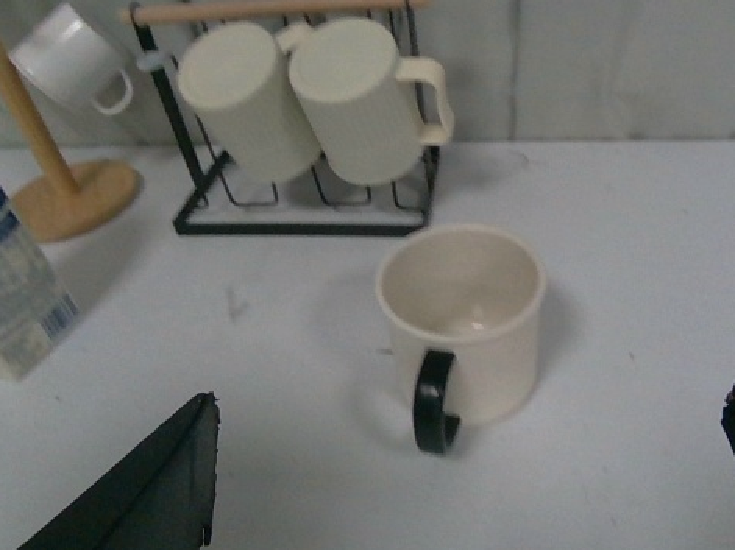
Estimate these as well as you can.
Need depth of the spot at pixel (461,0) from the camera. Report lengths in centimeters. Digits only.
49.1
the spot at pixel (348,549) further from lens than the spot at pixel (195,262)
Nope.
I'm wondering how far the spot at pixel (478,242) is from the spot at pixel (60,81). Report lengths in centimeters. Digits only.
38.0
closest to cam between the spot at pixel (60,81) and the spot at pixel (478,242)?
spot at pixel (478,242)
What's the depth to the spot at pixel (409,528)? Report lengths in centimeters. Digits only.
32.9
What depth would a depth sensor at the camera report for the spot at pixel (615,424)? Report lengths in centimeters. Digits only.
35.6
